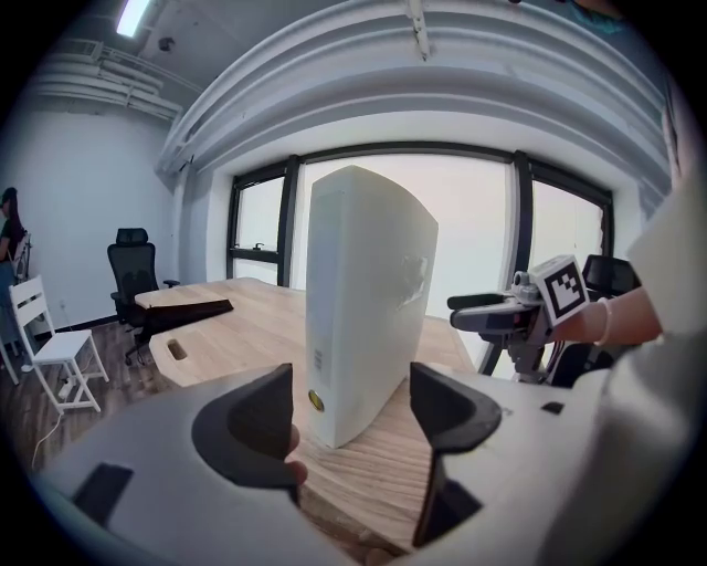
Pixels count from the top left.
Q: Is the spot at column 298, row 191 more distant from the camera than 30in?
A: Yes.
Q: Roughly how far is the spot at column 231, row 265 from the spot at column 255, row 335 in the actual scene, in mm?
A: Estimated: 1808mm.
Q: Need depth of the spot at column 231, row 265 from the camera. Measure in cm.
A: 175.9cm.
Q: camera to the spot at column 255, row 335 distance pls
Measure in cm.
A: 43.3cm.
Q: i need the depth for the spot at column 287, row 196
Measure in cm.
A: The spot at column 287, row 196 sits about 126.8cm away.
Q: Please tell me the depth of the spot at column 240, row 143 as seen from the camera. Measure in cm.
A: 111.7cm from the camera.
